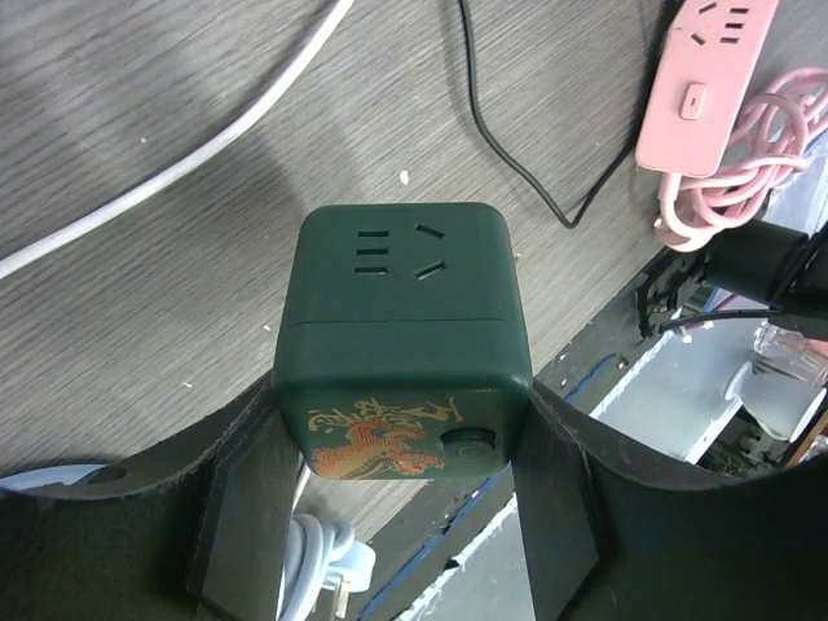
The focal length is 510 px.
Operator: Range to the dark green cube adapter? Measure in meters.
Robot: 0.101 m
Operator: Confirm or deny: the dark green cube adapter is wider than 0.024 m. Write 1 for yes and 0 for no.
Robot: 1
